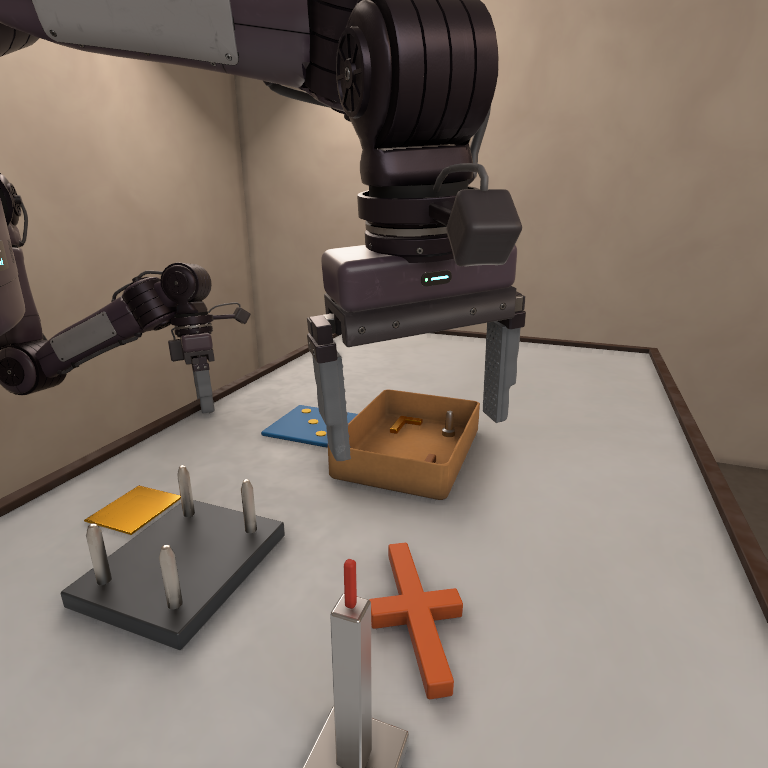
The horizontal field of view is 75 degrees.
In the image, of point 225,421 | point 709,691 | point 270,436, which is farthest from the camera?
point 225,421

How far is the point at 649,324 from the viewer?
223.2 centimetres

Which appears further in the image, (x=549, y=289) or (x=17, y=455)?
(x=549, y=289)

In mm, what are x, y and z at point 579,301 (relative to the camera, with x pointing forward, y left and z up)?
(2304, -901, 380)

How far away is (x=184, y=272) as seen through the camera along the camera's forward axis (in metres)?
0.831

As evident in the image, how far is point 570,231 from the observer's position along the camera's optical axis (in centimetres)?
222.5

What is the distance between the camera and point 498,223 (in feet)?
0.656

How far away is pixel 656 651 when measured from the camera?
403 millimetres

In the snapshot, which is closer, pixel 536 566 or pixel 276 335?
pixel 536 566

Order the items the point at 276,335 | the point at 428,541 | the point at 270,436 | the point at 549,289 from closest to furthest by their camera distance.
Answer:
the point at 428,541, the point at 270,436, the point at 549,289, the point at 276,335

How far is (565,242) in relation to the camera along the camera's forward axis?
88.45 inches

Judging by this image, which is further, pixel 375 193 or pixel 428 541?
pixel 428 541

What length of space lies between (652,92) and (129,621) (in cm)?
241.4

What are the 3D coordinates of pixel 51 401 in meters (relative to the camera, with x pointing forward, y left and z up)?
(1.839, 1.223, -0.064)

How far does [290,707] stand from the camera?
0.357 meters

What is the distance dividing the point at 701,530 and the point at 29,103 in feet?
7.074

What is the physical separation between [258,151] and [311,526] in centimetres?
255.3

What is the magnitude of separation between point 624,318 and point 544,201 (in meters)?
0.638

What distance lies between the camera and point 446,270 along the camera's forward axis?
0.931ft

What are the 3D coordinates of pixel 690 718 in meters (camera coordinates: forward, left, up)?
(0.351, -0.215, -0.235)

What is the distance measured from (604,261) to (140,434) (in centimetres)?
208.2

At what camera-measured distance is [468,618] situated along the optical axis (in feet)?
1.425

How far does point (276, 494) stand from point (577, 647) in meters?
0.367
